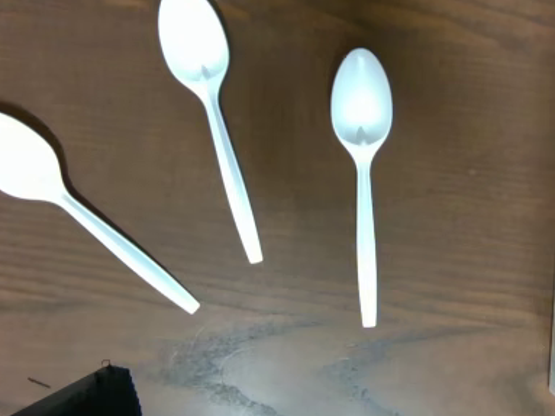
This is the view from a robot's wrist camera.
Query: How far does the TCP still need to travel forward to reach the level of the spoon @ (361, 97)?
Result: 22.2 centimeters along the approach axis.
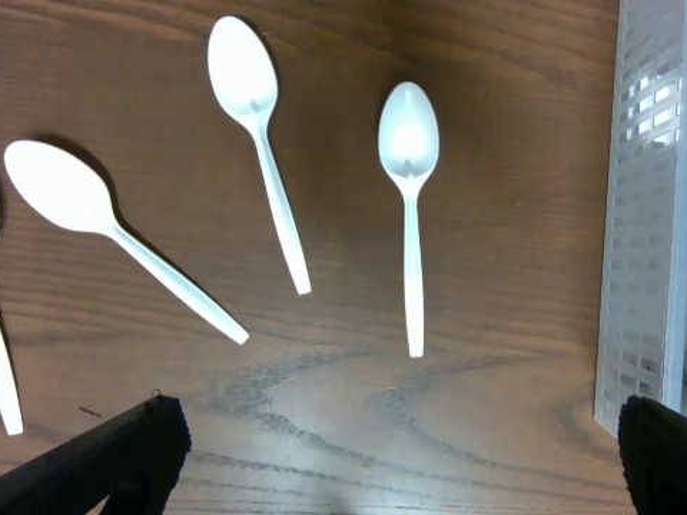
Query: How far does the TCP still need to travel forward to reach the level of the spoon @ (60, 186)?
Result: 18.8 centimeters along the approach axis.
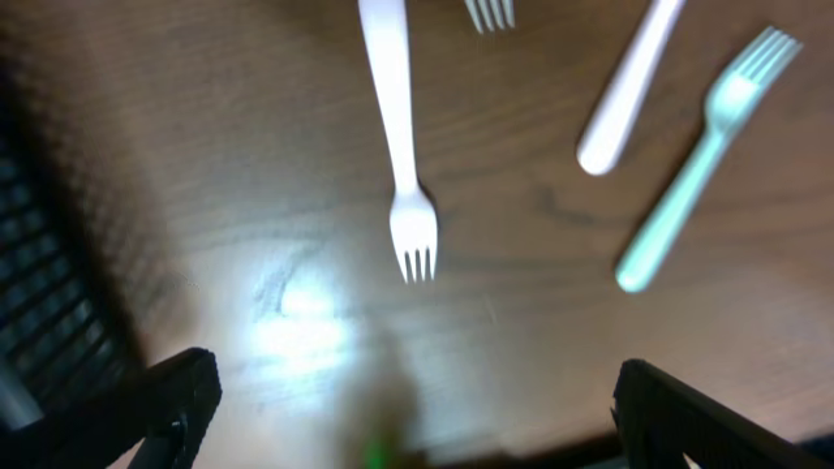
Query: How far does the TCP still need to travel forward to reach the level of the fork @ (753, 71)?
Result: 18.4 centimeters along the approach axis.
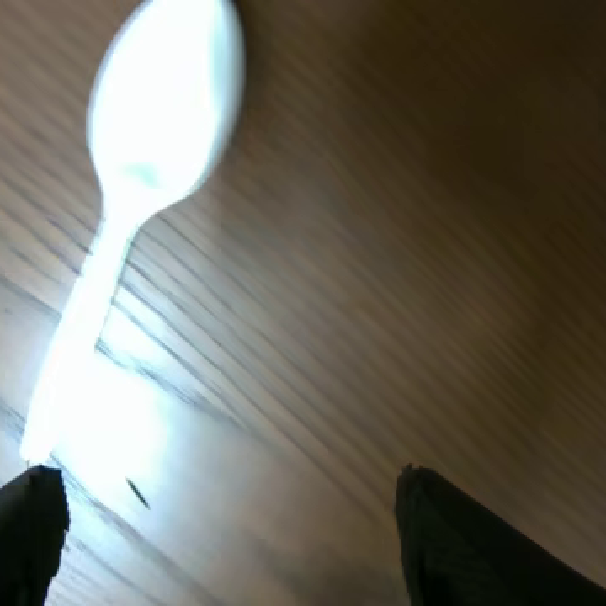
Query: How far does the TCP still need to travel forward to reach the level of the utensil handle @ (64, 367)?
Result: 9.3 centimeters along the approach axis.
